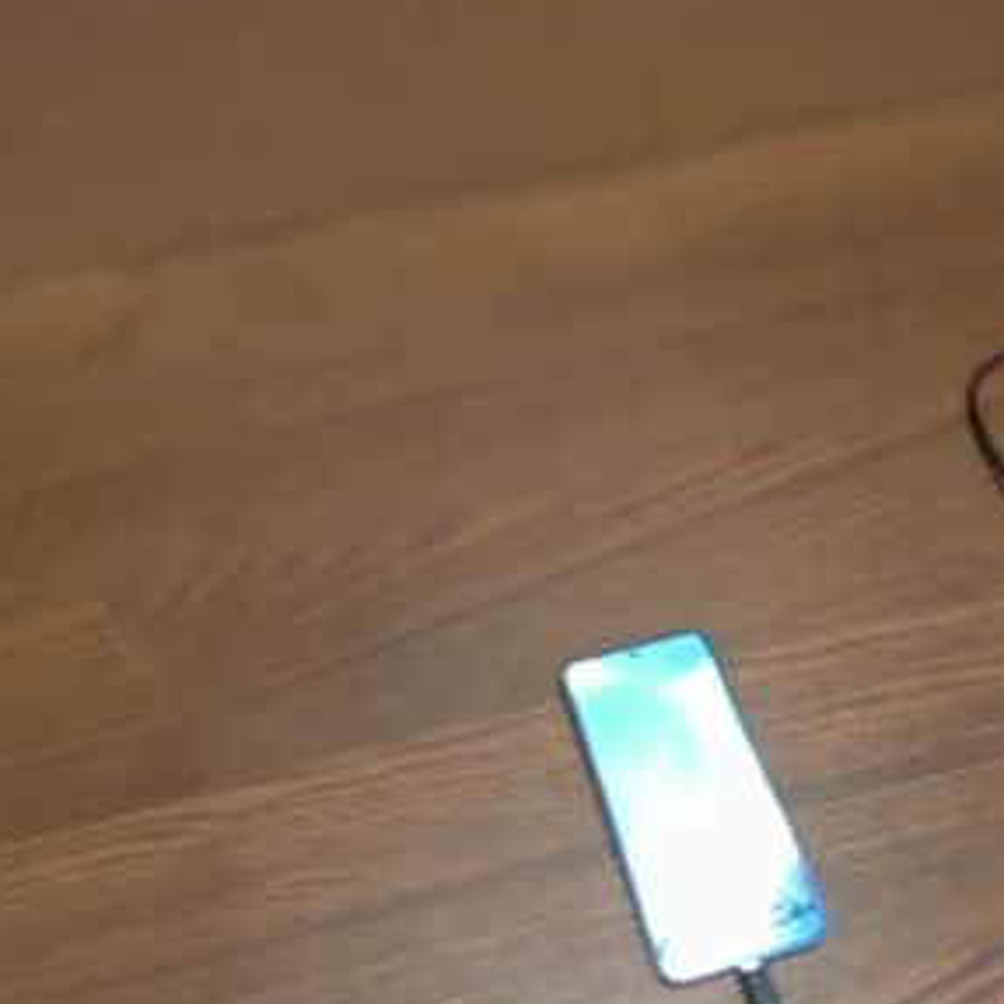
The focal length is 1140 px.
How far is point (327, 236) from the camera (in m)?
0.729
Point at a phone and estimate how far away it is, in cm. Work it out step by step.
Location: (694, 820)
Opposite edges: (642, 646), (748, 965)
Apparent span = sqrt((748 - 642)**2 + (965 - 646)**2) = 336 px
True span ~ 15.7 cm
Depth = focal length * true span / apparent span = 1140 * 15.7 / 336 = 53.3 cm
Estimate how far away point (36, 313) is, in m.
0.702
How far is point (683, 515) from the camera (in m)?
0.609
